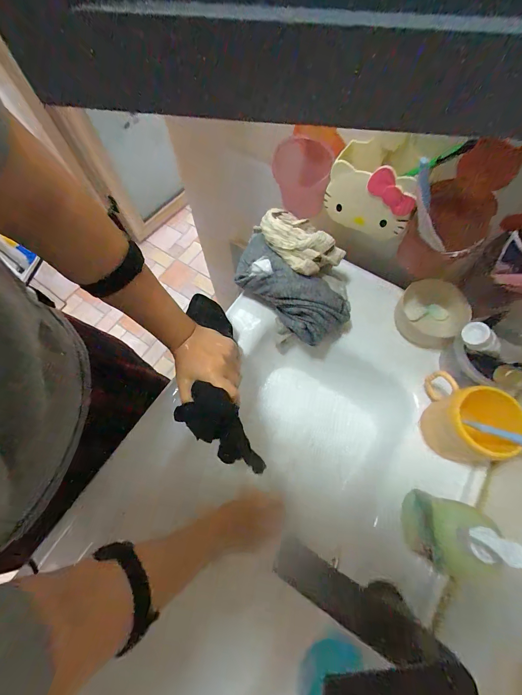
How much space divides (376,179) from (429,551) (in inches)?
18.42

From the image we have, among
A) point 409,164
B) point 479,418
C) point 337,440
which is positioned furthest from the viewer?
point 337,440

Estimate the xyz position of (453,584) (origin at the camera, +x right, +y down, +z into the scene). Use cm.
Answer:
(23.9, 29.6, 36.5)

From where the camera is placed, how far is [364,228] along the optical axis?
45.8 centimetres

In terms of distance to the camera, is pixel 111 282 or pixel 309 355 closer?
pixel 111 282

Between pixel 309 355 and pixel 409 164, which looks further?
pixel 309 355

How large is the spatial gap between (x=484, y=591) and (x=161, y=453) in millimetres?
457

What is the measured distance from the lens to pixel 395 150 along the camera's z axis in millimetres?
400

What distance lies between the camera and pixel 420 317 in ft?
1.701

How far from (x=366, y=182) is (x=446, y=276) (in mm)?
204

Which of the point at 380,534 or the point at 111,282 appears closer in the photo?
the point at 111,282

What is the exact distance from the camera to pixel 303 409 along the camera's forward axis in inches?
21.28

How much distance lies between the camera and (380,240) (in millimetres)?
467

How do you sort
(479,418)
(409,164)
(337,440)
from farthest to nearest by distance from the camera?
(337,440) → (409,164) → (479,418)

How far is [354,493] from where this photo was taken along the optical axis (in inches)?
18.35

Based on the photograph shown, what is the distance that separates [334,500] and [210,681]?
28.7 cm

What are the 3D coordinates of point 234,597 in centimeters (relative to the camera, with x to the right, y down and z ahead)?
(-4.0, 37.8, 44.2)

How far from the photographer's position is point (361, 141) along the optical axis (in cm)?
39.4

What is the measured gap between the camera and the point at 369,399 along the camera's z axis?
511 mm

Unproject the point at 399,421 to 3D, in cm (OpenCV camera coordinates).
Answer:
(22.8, 12.3, 48.5)

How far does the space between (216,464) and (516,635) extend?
0.402m

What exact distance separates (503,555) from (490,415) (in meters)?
0.181

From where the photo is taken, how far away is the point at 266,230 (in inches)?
18.06
